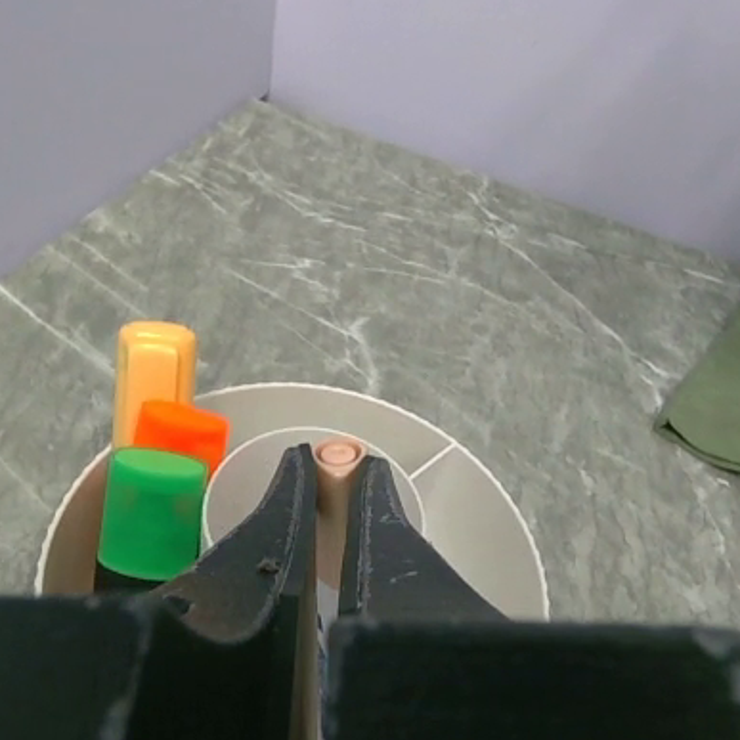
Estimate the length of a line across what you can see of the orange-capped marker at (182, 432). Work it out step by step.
Real span ≈ 2.6 cm
Endpoints: (139, 415), (224, 449)
Span in pixels = √((224 - 139)² + (449 - 415)²) = 92 px
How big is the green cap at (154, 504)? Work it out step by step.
Real span ≈ 3.3 cm
Endpoints: (145, 577), (161, 452)
Span in pixels = √((161 - 145)² + (577 - 452)²) = 126 px
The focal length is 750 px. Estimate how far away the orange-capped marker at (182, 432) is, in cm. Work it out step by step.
Distance from the camera = focal length × real span / span in pixels = 750 × 2.6 / 92 = 21.2 cm
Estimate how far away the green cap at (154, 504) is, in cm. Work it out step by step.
Distance from the camera = focal length × real span / span in pixels = 750 × 3.3 / 126 = 19.6 cm
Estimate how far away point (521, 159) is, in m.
0.645
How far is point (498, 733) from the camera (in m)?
0.030
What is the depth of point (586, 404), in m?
0.443
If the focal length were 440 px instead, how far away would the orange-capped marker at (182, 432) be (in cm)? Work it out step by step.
Distance from the camera = focal length × real span / span in pixels = 440 × 2.6 / 92 = 12.4 cm
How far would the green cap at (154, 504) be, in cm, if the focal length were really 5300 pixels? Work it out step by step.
Distance from the camera = focal length × real span / span in pixels = 5300 × 3.3 / 126 = 138.8 cm
